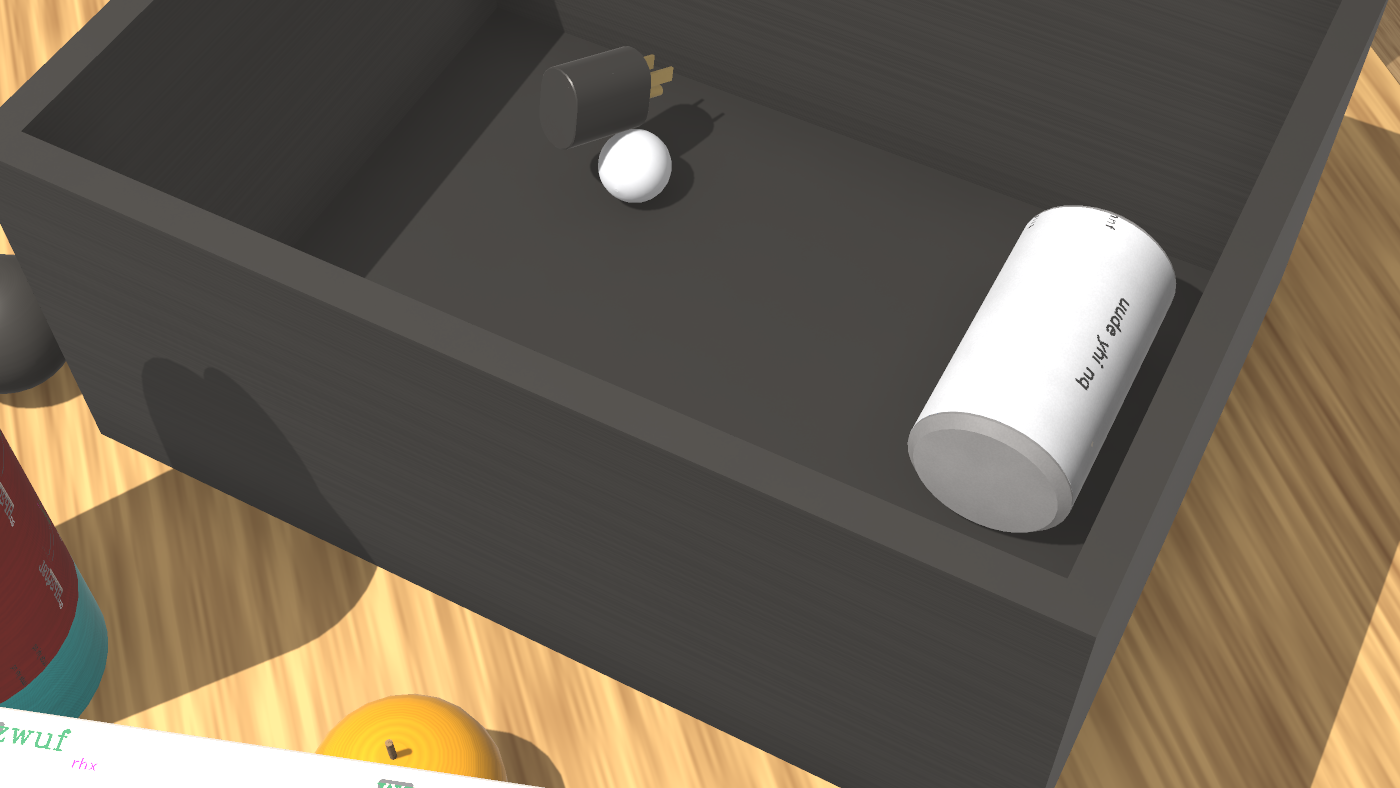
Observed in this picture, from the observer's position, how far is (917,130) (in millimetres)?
819

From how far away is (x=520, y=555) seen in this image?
647 mm

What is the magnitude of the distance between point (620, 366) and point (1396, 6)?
1472 millimetres

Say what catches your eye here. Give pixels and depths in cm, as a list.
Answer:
- plug (598, 96): 77.8 cm
- ball (634, 165): 79.7 cm

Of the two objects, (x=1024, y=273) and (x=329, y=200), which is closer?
(x=1024, y=273)

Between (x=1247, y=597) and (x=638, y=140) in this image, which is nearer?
(x=1247, y=597)

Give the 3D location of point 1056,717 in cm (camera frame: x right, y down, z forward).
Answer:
(10.5, 9.6, 54.9)

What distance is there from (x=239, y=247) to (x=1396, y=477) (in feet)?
1.491

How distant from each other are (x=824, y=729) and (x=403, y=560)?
17.7 centimetres

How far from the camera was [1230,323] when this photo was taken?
56.8 centimetres

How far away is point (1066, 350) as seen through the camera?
0.691m

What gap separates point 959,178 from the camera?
828 mm

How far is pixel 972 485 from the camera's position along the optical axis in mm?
700

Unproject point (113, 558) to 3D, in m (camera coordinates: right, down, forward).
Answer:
(-0.228, 0.064, 0.721)

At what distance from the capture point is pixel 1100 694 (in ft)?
2.240

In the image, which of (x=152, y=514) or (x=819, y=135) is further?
(x=819, y=135)

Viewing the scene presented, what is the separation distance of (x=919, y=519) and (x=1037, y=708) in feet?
0.237

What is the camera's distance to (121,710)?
68.3 centimetres
